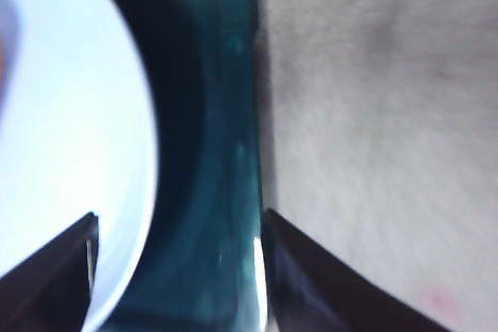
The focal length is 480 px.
### How far should the end effector advance along its axis to be level with the plate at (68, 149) in inches? Answer in JSON.
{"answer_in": 3.9}

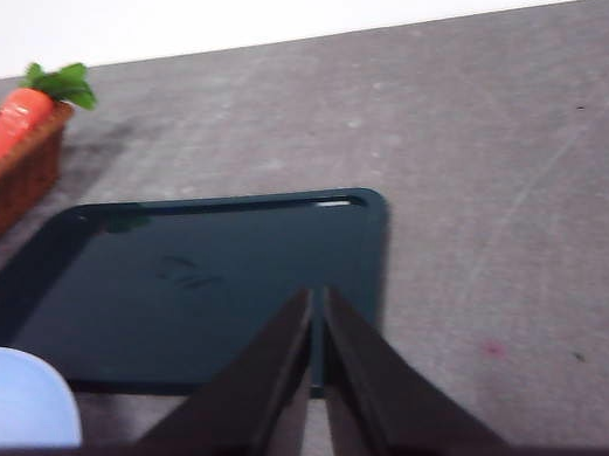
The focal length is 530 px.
### How far should the end effector advance along its axis to be level with the black tray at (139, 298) in inches? Answer in JSON.
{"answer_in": 6.8}

